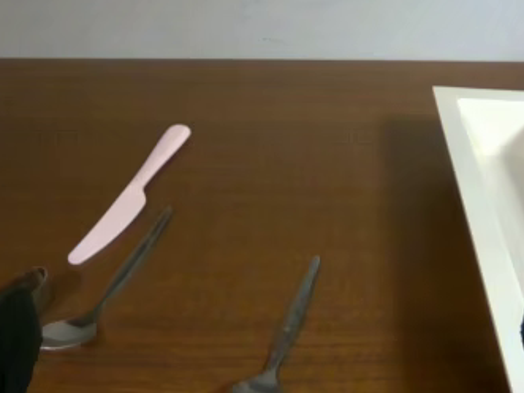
Depth aside, aligning with the spoon at <260, 389> needs a move of 12mm left and 158mm down.
Measured at the fingertips, my distance to the pink knife at <130, 203> is 308mm.
The axial distance from the jaws to the utensil handle at <176, 135> is 338mm.
